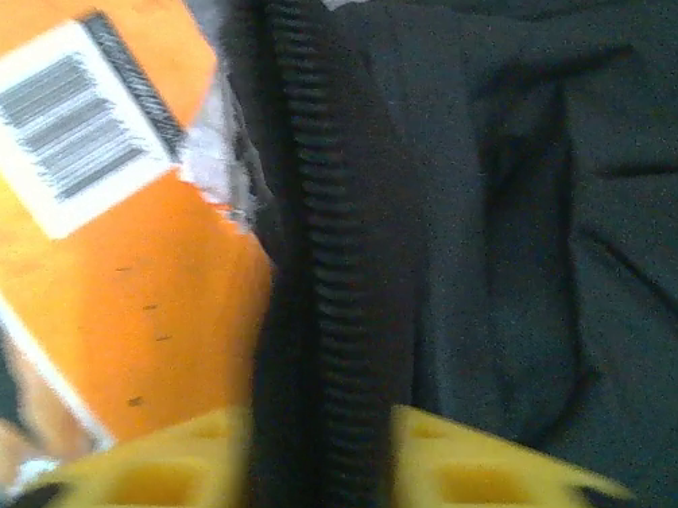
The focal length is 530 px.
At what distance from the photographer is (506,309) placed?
0.29 meters

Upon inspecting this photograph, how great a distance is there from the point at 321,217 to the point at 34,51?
75 millimetres

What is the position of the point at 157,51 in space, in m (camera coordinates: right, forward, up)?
(-0.038, 0.107, 0.042)

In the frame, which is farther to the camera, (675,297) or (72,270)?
(675,297)

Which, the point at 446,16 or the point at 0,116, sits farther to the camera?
the point at 446,16

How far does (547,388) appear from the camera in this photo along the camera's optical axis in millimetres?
287

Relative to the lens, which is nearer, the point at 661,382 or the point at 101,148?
the point at 101,148

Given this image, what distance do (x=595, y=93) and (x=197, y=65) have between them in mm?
258

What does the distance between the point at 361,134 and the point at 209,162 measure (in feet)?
0.15

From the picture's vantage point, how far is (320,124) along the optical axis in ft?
0.23

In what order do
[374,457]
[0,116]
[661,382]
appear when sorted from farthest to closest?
[661,382] → [0,116] → [374,457]

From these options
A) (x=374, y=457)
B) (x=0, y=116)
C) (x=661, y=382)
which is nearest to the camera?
(x=374, y=457)

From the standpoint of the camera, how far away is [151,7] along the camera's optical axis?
10.6 cm

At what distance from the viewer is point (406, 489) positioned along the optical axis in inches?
2.72

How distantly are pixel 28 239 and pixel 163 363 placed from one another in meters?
0.04

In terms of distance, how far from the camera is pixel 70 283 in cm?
10.3

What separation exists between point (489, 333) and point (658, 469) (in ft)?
0.34

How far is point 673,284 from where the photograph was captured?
0.28m

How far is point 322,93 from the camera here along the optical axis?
0.07m

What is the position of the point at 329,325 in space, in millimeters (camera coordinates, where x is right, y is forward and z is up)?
(-1, 69, -9)

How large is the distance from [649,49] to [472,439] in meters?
0.30

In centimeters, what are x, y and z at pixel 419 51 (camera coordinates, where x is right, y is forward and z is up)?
(4.5, 28.7, 11.2)

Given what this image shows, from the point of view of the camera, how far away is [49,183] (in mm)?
101
